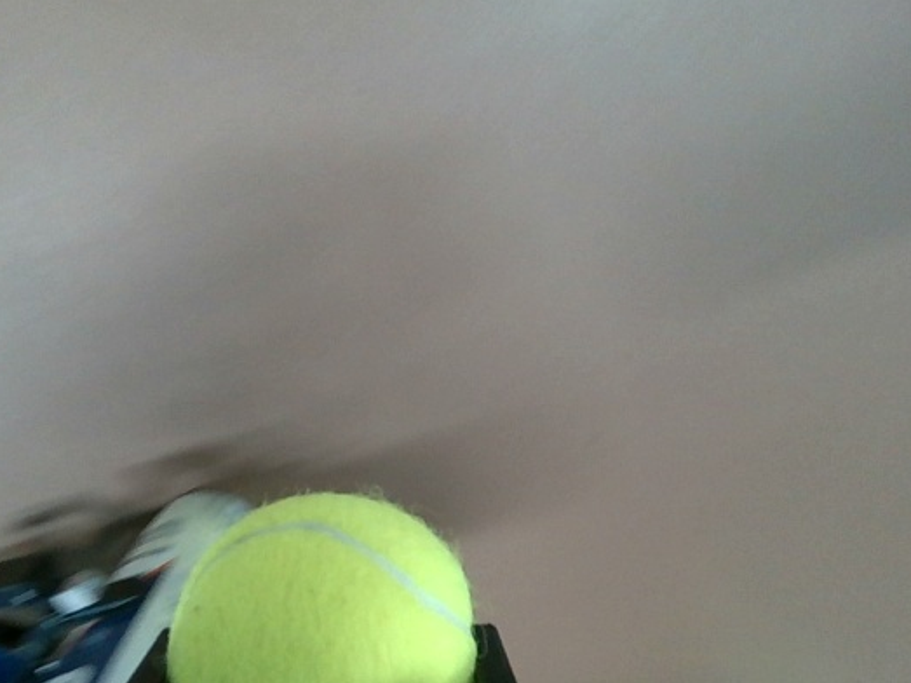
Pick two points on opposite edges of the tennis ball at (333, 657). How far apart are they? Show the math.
Physical span ≈ 6.2 cm
Edge pixels: (168, 657), (474, 657)
Apparent span = 474 − 168 = 306 px
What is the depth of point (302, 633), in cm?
12.4
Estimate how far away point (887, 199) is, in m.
0.334
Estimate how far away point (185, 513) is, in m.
0.412
